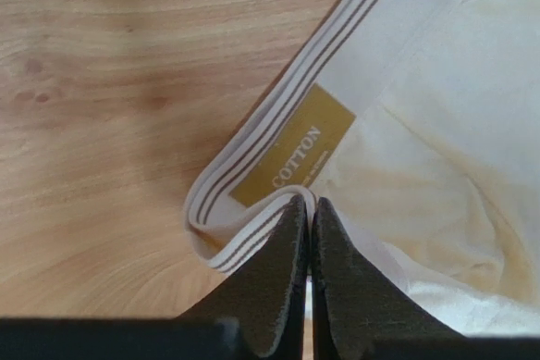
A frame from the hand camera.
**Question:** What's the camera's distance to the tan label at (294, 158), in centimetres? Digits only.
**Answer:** 24.6

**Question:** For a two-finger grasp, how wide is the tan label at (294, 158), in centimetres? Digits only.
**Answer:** 2.3

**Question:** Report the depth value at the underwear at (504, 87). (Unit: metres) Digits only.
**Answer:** 0.272

